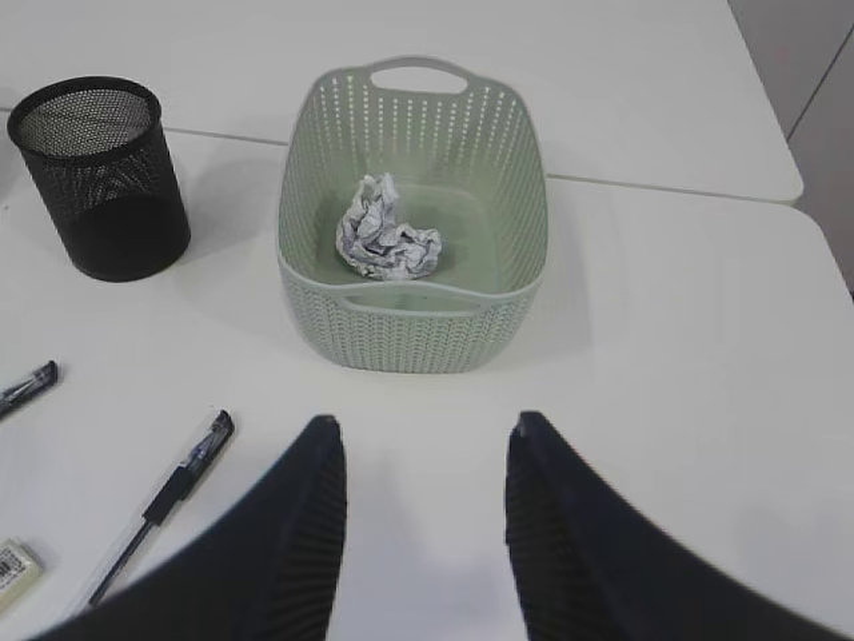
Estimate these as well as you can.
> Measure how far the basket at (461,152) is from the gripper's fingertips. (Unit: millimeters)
about 404 millimeters
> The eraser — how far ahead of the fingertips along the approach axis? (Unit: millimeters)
about 132 millimeters
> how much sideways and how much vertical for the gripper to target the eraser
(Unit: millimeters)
left: 186 millimeters, down: 170 millimeters
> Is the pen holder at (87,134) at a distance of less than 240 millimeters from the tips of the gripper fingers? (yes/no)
no
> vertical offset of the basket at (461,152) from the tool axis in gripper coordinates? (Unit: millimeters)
down: 35 millimeters
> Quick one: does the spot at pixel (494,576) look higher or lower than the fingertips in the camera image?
lower
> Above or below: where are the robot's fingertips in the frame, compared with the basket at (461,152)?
below
